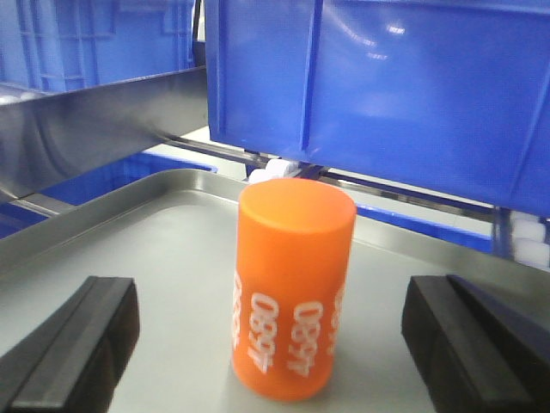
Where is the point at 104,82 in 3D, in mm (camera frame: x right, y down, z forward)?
(-251, -165, 636)

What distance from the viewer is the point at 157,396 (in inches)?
7.38

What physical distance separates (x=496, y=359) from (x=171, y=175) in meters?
0.31

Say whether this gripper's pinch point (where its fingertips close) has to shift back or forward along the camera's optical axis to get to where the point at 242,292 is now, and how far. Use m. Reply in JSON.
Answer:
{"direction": "forward", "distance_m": 0.057}

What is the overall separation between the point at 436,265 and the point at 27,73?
0.60 meters

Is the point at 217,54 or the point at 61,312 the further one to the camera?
the point at 217,54

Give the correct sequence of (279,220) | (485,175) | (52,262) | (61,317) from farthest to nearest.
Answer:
(485,175), (52,262), (279,220), (61,317)

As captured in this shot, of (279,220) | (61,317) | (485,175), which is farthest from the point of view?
(485,175)

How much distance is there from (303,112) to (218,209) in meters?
0.14

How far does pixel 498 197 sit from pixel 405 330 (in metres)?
0.30

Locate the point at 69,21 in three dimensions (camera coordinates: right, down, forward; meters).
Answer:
(-0.270, -0.227, 0.568)

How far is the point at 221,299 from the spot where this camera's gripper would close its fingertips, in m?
0.14

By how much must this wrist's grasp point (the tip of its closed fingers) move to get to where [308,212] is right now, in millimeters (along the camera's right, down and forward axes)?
(14, -22, 51)

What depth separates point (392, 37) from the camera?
0.36 metres

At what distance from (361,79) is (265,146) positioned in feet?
0.42

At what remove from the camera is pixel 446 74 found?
0.35 meters

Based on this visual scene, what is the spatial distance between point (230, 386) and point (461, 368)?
0.407 ft

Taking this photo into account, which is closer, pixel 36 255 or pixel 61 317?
pixel 61 317

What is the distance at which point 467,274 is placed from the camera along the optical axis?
0.29 m

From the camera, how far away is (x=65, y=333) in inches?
3.42

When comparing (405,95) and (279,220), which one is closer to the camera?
(279,220)

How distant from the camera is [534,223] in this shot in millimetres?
368

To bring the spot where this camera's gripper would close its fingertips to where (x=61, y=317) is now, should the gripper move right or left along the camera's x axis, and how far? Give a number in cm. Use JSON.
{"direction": "left", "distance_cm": 4.5}

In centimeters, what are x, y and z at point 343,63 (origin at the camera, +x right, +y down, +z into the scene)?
(6.3, -11.8, 38.7)

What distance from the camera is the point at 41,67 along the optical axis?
59.6 cm

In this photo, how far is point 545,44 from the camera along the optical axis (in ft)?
1.03

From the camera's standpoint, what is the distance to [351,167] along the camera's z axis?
0.43 m
